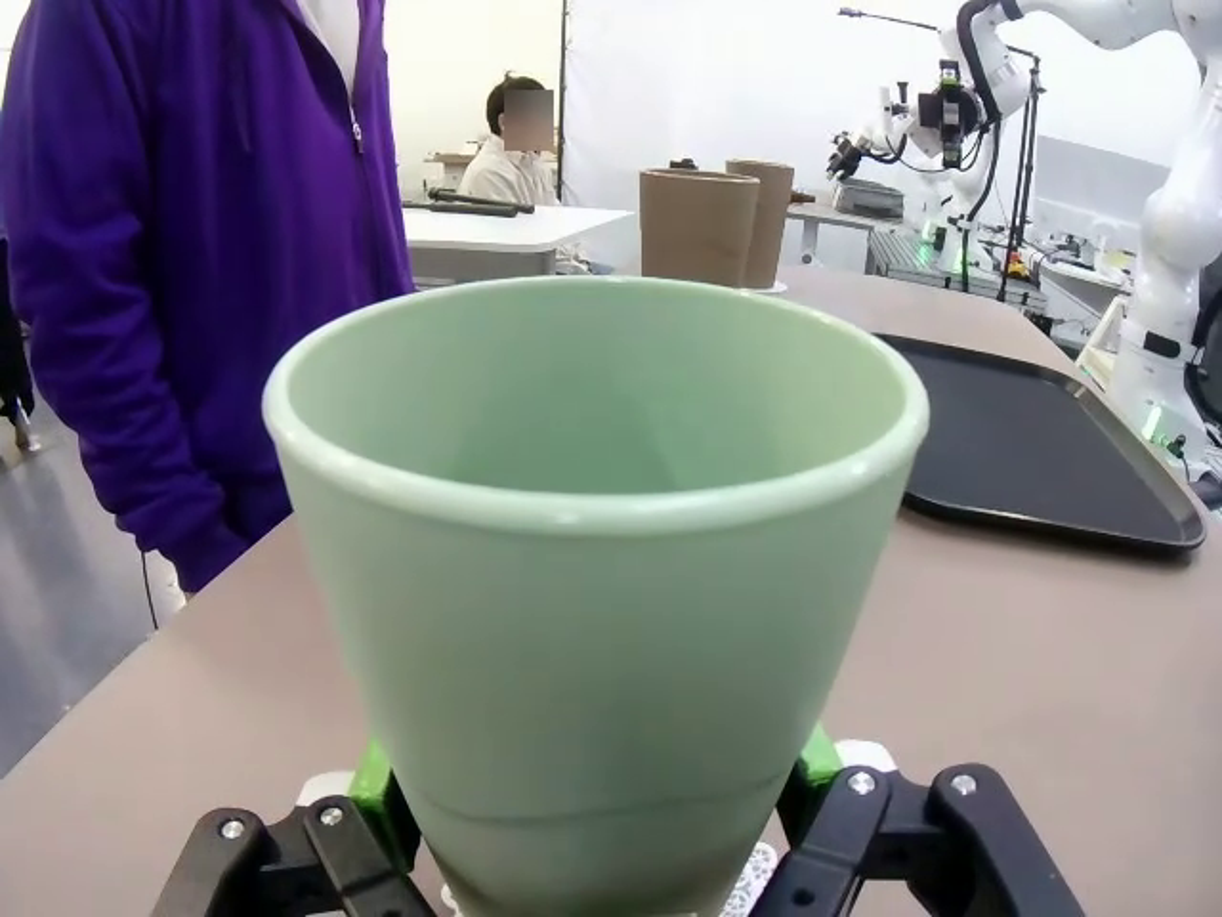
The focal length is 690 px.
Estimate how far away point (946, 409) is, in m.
0.516
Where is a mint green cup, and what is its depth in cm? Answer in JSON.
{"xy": [604, 631], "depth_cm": 6.0}
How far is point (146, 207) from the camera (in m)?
0.432
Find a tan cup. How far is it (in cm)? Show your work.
Location: (697, 214)
Edges: (641, 219), (751, 233)
Span in the image = √((751 - 641)² + (233 - 219)²) = 111 px
Real span ≈ 7.8 cm
Depth = focal length × real span / span in the image = 690 × 7.8 / 111 = 48.5 cm
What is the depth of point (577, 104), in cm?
315.0
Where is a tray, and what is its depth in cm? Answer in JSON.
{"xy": [1028, 453], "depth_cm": 45.0}
